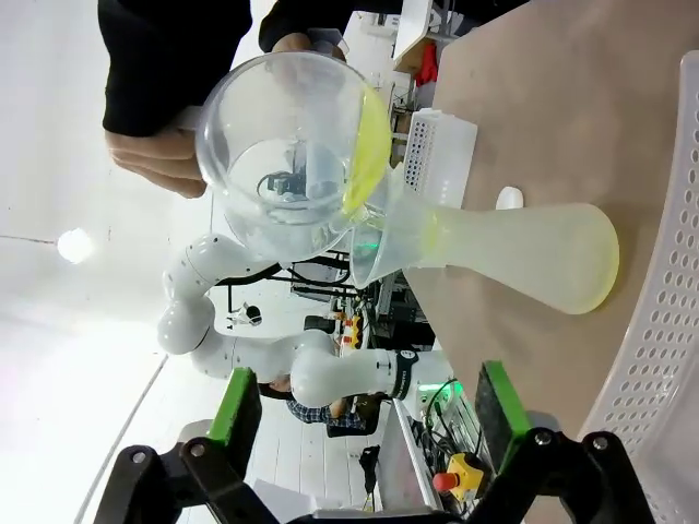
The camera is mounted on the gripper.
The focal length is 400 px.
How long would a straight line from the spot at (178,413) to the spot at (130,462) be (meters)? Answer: 3.793 m.
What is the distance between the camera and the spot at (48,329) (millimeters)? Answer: 3589 mm.
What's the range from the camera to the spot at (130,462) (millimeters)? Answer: 80 mm.
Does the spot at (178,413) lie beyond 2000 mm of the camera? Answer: Yep.
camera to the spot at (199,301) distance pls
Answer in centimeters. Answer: 84.5 cm.
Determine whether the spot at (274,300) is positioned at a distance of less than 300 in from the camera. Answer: Yep.
